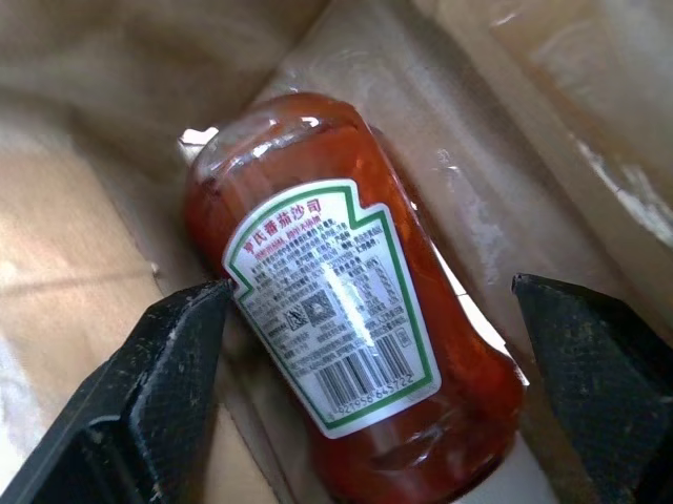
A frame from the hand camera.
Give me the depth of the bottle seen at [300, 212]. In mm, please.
About 99 millimeters.
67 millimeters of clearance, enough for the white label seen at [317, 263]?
yes
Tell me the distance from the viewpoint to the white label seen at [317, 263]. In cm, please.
It's roughly 10 centimeters from the lens.
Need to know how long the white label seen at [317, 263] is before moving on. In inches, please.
Approximately 2 inches.
